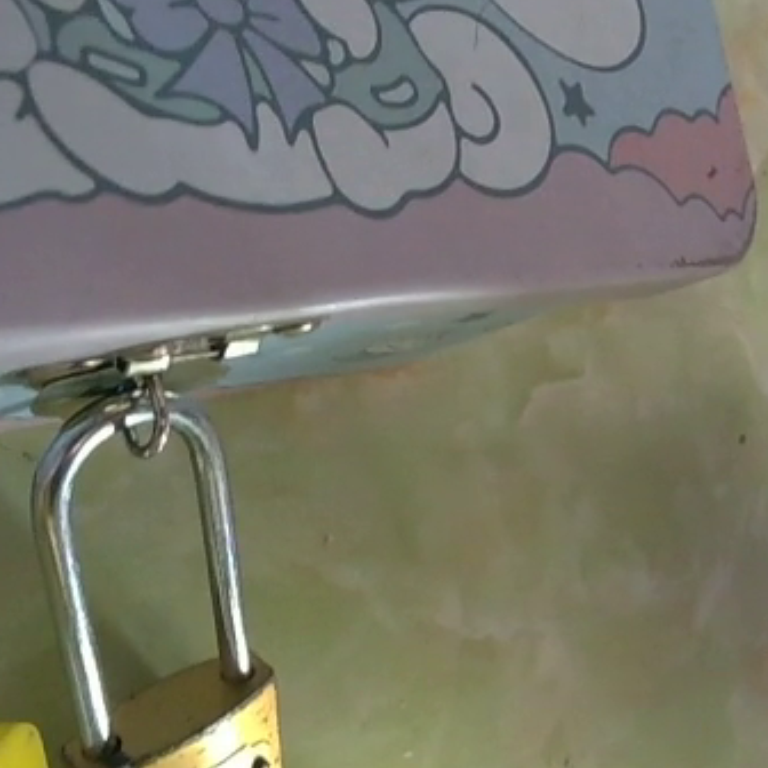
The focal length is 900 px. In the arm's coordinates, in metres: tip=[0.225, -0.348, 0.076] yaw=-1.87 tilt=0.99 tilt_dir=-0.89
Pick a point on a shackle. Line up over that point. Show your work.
Shackle: at (113, 417)
Going straight down, the gripper lands at: (235, 700)
Error right in the picture: about -0.029 m
Error up in the picture: about 0.031 m
Picture right, in the arm's axes = (cos(yaw), sin(yaw)) = (cos(-1.87), sin(-1.87)) = (-0.295, -0.956)
Picture up, in the arm's axes = (-sin(yaw), cos(yaw)) = (0.956, -0.295)
Move = error right * picture right + error up * picture up = -0.029 * (-0.295, -0.956) + 0.031 * (0.956, -0.295) = (0.038, 0.019) m
Target = tip + move = (0.225, -0.348) + (0.038, 0.019) = (0.263, -0.329) m
Length of the move = sqrt(0.038^2 + 0.019^2) = 0.042 m
Lined up to begin with (within 0.02 m)? 0.042 >= 0.02, so no
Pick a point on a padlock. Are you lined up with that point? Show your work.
Padlock: at (177, 764)
Going straight down, the gripper lands at: (235, 700)
Error right in the picture: about -0.007 m
Error up in the picture: about -0.008 m
Picture right, in the arm's axes = (cos(yaw), sin(yaw)) = (cos(-1.87), sin(-1.87)) = (-0.295, -0.956)
Picture up, in the arm's axes = (-sin(yaw), cos(yaw)) = (0.956, -0.295)
Move = error right * picture right + error up * picture up = -0.007 * (-0.295, -0.956) + (-0.008) * (0.956, -0.295) = (-0.006, 0.009) m
Target = tip + move = (0.225, -0.348) + (-0.006, 0.009) = (0.219, -0.339) m
Length of the move = sqrt((-0.006)^2 + 0.009^2) = 0.011 m
Lined up (within 0.02 m)? 0.011 < 0.02, so yes
